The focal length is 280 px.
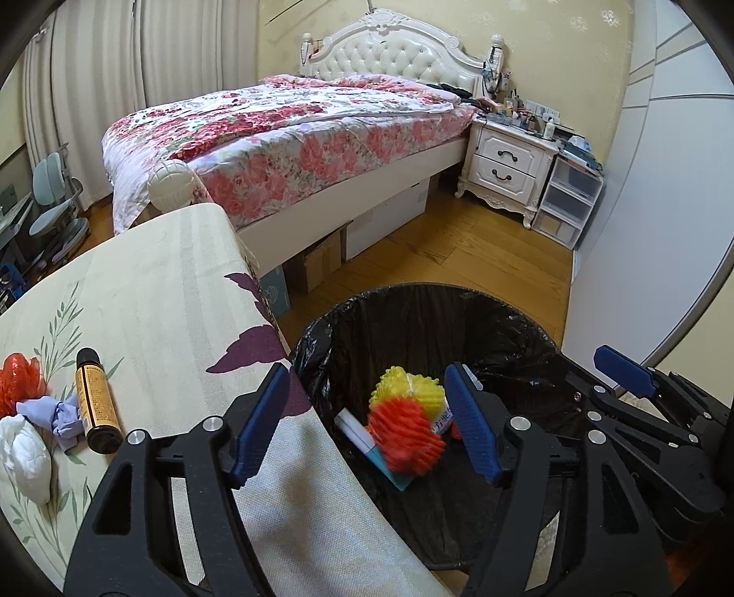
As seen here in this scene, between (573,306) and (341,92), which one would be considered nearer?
(573,306)

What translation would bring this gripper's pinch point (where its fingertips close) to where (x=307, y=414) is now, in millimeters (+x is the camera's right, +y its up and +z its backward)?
(-31, -25, -2)

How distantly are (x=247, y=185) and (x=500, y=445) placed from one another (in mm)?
642

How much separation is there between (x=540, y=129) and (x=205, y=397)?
6.733 ft

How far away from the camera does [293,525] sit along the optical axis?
3.55 inches

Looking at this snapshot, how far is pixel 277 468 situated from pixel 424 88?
173.4 centimetres

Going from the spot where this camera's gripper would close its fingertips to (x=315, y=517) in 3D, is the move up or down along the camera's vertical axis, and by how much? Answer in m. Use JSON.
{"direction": "down", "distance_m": 0.062}

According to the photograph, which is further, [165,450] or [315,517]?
[315,517]

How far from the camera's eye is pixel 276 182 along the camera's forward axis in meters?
0.62

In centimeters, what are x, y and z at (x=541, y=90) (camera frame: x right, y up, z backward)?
(116.3, 138.9, -124.9)

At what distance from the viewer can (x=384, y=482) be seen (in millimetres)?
208

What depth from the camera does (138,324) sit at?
0.491 feet

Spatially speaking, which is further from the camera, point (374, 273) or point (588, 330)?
point (374, 273)

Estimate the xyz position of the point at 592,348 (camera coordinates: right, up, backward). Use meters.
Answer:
(0.645, -0.148, -0.618)

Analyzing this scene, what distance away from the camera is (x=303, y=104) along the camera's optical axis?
71.2 cm

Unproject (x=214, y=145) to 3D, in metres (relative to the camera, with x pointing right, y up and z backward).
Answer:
(-0.329, 0.322, -0.475)

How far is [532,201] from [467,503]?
1706 mm

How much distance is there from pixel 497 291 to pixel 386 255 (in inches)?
20.01

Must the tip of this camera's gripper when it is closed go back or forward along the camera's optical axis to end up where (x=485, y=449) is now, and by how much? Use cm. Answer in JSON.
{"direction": "back", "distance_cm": 6.0}

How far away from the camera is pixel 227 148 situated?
48.7 centimetres

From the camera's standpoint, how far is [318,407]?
21.2cm

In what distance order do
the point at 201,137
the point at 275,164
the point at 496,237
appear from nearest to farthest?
the point at 201,137 < the point at 275,164 < the point at 496,237

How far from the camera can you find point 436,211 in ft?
5.07

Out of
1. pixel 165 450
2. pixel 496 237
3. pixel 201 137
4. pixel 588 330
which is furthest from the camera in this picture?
pixel 496 237

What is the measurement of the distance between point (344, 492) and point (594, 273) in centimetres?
123.1

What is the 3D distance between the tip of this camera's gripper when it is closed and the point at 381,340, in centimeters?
16.0

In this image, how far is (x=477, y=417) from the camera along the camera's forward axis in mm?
82
